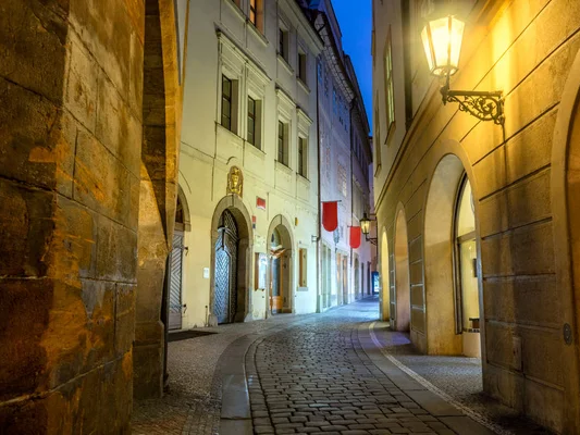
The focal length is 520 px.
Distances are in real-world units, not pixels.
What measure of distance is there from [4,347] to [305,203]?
2025 centimetres

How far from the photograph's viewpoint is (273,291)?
64.8 ft

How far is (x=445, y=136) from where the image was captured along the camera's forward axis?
7032 millimetres

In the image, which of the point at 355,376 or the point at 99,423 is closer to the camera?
the point at 99,423

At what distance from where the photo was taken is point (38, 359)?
1957 millimetres

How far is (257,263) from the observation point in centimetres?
1722

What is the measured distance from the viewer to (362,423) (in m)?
4.52

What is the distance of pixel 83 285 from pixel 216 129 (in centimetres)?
1274

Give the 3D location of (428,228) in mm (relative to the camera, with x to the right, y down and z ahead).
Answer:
(2205, 182, 8321)

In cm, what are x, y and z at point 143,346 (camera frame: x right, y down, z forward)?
(-145, 127, 515)

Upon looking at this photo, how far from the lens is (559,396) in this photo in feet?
12.8

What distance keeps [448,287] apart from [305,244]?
45.3 ft

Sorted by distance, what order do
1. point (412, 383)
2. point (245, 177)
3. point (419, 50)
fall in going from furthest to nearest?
point (245, 177) → point (419, 50) → point (412, 383)

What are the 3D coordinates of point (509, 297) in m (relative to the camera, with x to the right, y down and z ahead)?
(2.03, 0.74, 4.81)

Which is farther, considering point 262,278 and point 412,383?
point 262,278

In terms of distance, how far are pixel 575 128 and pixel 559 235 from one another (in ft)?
2.53

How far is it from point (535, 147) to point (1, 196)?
3914 millimetres

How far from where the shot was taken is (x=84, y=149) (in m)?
2.36

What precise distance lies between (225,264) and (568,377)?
510 inches

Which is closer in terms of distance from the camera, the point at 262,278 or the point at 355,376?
the point at 355,376

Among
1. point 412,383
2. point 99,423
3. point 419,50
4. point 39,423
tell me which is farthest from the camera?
point 419,50

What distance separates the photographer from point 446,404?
508 cm

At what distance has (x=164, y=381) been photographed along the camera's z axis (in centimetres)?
559
